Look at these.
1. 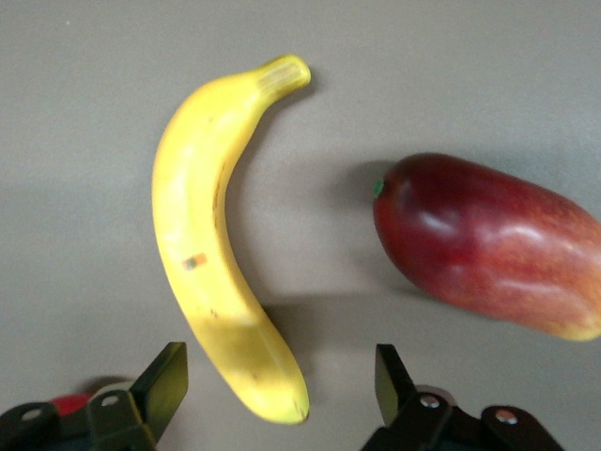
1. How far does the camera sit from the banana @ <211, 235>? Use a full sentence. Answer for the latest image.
The banana @ <211, 235> appears at a camera distance of 17.8 cm.
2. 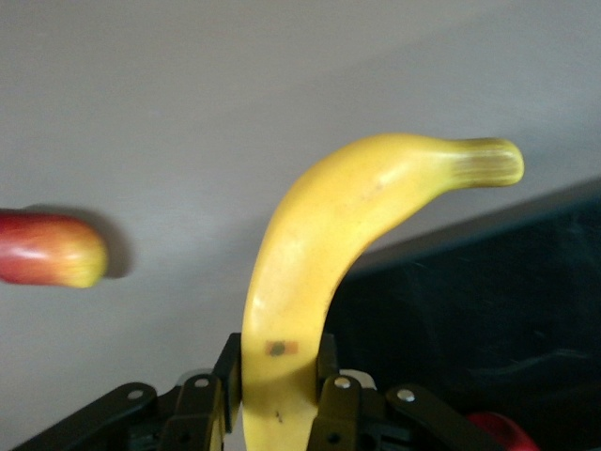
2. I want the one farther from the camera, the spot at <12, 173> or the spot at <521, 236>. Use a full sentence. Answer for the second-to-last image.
Of the spot at <12, 173> and the spot at <521, 236>, the one with the larger depth is the spot at <12, 173>.
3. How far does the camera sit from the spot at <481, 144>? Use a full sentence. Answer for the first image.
From where the picture was taken, the spot at <481, 144> is about 19.2 cm away.
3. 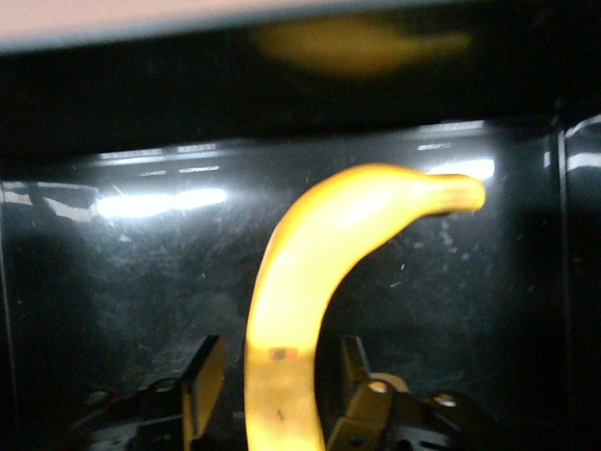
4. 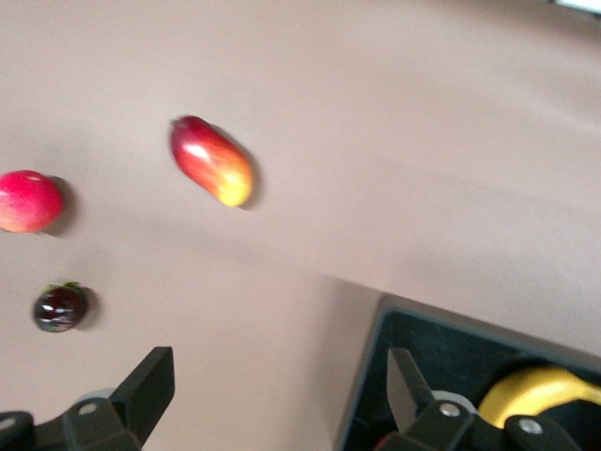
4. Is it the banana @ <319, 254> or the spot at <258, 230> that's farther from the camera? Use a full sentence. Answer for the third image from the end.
When the banana @ <319, 254> and the spot at <258, 230> are compared by camera distance, the farther is the spot at <258, 230>.
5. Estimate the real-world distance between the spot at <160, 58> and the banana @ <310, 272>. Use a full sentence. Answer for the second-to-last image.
The banana @ <310, 272> lies at a distance from the spot at <160, 58> of about 8.1 cm.
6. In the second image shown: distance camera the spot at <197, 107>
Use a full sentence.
Judging by eye, the spot at <197, 107> is 31.9 cm from the camera.
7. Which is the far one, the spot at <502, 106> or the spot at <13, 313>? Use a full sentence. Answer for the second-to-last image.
Of the spot at <502, 106> and the spot at <13, 313>, the one sitting further away is the spot at <13, 313>.
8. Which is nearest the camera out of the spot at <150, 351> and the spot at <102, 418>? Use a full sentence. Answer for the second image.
For the spot at <150, 351> versus the spot at <102, 418>, closer to the camera is the spot at <102, 418>.
